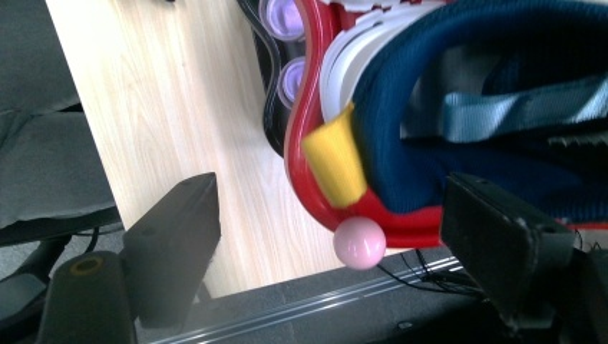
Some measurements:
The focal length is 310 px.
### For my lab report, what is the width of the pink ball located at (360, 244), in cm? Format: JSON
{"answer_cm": 3.0}

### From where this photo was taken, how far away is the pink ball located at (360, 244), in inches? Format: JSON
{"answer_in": 7.0}

